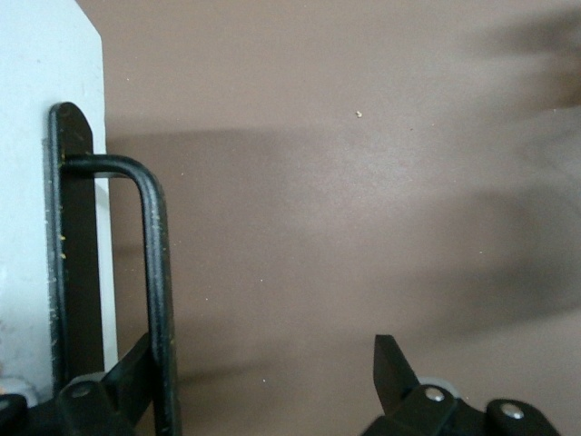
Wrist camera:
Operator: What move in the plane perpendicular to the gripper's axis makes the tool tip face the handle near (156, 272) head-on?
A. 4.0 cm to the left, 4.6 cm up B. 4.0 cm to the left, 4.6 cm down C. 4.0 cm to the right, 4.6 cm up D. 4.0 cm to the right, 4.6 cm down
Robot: A. 4.0 cm to the left, 4.6 cm up
